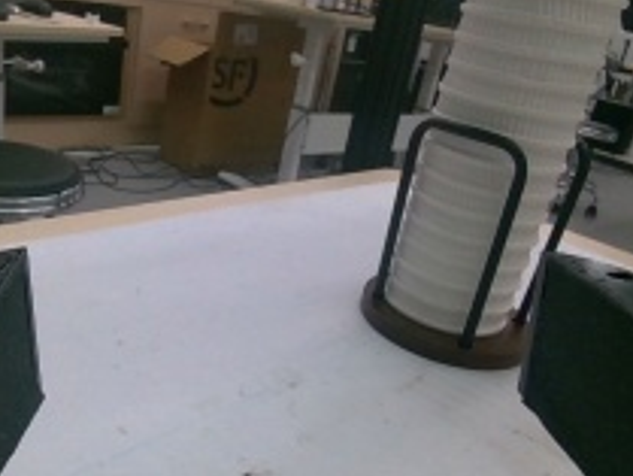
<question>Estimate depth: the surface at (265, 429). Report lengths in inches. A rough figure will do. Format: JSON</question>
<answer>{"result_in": 11}</answer>
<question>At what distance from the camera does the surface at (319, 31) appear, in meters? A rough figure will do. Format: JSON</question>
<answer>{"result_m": 2.27}</answer>
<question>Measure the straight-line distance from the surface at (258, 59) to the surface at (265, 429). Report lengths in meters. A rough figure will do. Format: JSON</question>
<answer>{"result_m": 2.51}</answer>
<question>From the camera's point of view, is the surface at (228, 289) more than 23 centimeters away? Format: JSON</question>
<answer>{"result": true}</answer>
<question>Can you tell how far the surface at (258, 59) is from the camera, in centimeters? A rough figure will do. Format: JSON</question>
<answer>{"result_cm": 266}</answer>
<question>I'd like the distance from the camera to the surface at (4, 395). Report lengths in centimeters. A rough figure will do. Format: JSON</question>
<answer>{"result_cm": 8}</answer>
